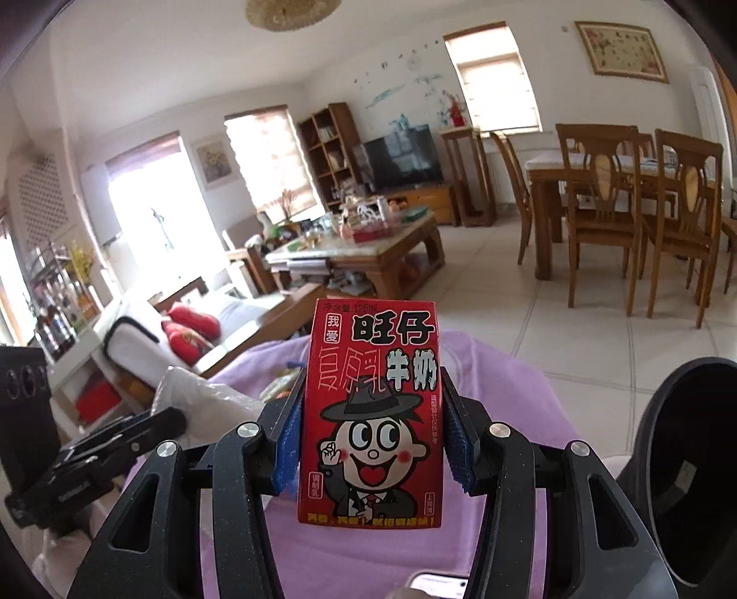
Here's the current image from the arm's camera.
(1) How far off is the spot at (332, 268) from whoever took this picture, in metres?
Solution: 2.042 metres from the camera.
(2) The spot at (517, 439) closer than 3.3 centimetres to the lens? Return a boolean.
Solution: False
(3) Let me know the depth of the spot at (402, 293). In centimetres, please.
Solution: 194.9 centimetres or so.
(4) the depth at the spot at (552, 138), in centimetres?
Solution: 225.5 centimetres from the camera.
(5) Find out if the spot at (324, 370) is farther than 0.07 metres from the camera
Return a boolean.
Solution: True
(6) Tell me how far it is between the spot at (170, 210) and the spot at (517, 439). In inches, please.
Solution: That's roughly 150.8 inches.
